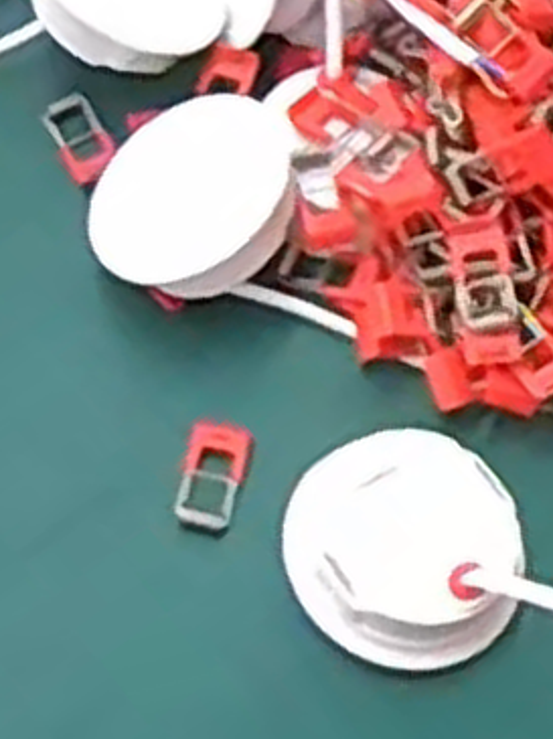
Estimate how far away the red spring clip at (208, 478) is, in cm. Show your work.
Edges: (225, 422), (197, 532)
Actual size: about 3.6 cm
Apparent size = sqrt((225 - 197)^2 + (532 - 422)^2) = 114 px
Focal length: about 1500 px
Distance = focal length * actual size / apparent size = 1500 * 3.6 / 114 = 47.4 cm
